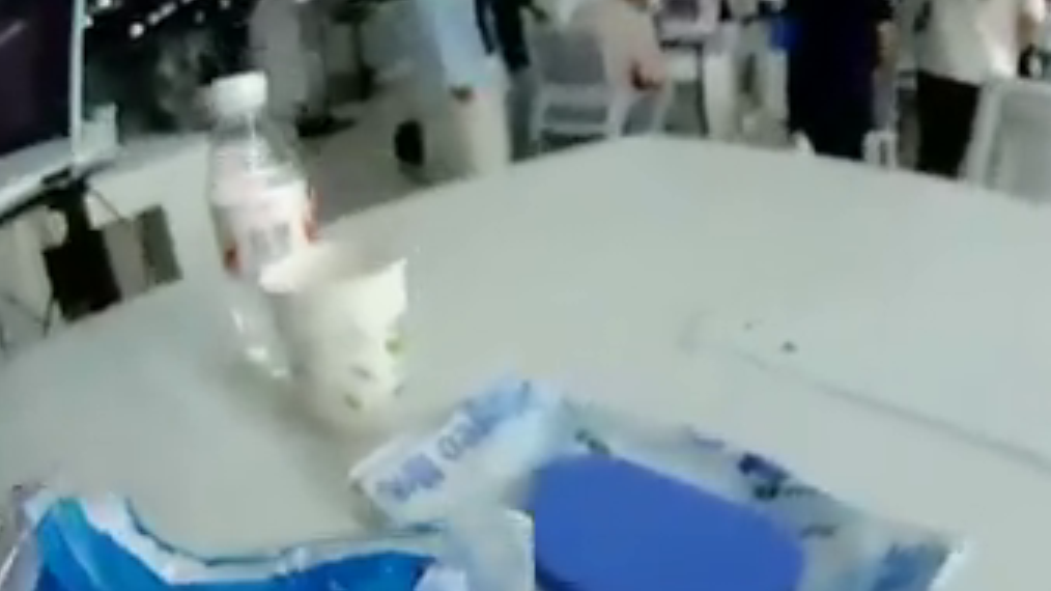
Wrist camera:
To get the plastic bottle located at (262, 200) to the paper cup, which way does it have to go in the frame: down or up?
down

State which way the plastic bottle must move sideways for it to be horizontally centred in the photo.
right

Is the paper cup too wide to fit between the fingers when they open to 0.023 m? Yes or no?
Yes.

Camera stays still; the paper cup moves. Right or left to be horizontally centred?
right

